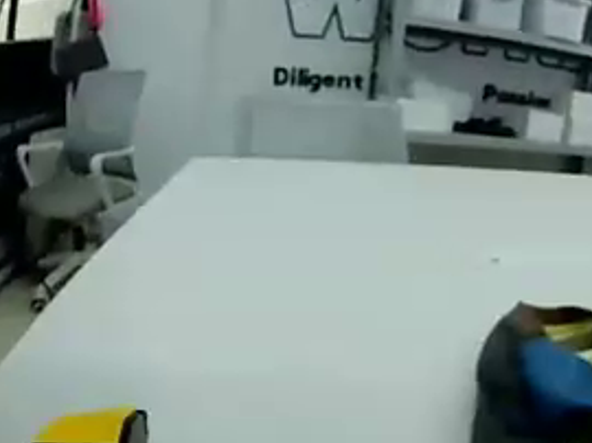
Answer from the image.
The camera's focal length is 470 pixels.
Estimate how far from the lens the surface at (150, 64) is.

7.7 ft

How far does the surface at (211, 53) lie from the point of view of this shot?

8.2 ft

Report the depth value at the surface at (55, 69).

7.1 ft

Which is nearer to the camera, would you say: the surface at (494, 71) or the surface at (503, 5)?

the surface at (503, 5)

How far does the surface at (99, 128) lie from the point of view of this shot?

6.7 ft

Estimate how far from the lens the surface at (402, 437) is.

0.8 ft

